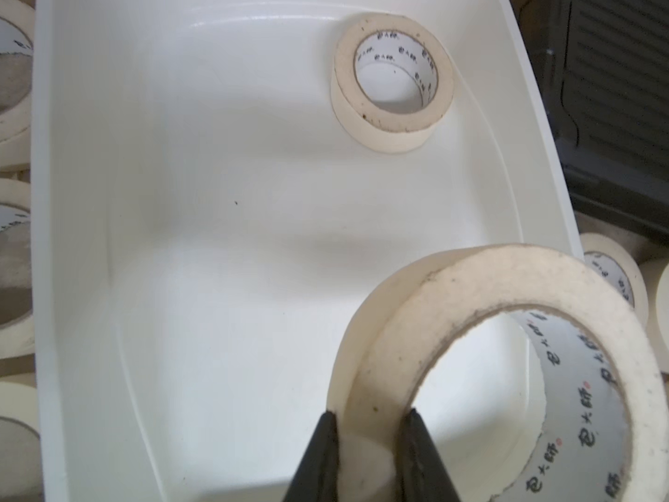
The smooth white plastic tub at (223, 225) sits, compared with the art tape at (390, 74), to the left in the photo.
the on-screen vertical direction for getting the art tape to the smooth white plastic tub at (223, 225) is down
